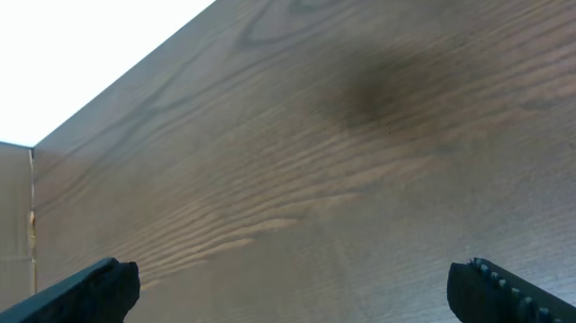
> Need depth of the spot at pixel <296, 286> from the camera. (in cm)
36.7
> What's the distance from my viewpoint to the spot at pixel <279, 41> (cm)?
43.6
> Of the two, the spot at pixel <117, 308> and the spot at pixel <176, 201>, which one is farther back?
spot at pixel <176, 201>
> Give me the difference in range between the spot at pixel <88, 41> and the spot at pixel <65, 288>, the first being farther. (in cm)
43.8
> At what distance from the camera does the spot at pixel <96, 321> appear (cm)?
8.0
> I need the actual distance from the spot at pixel <96, 321> to the spot at pixel <117, 308>, not the on-screen one. (in cm)
0.9
